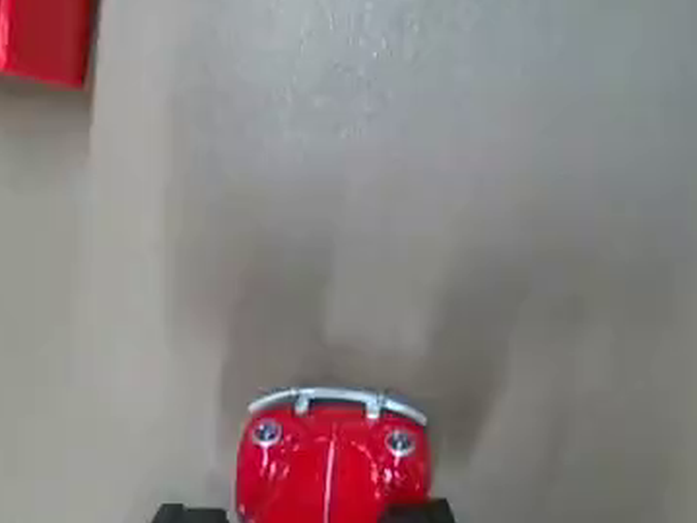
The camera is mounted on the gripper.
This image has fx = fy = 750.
Input: Need depth of the surface at (70, 455) from the camera. Reply in plain English.
Output: 19.6cm.
Input: Find the depth of the surface at (284, 76). Reply in plain English.
Output: 18.2cm.
Input: Distance of the surface at (431, 319) from the lens? Reply in plain English.
Output: Its depth is about 18.5cm.
Input: Quick one: depth of the surface at (571, 197)? Reply in plain English.
Output: The surface at (571, 197) sits about 18.0cm away.
Input: The surface at (428, 290) closer than 10cm to the lens? Reply YES or NO.
Output: NO
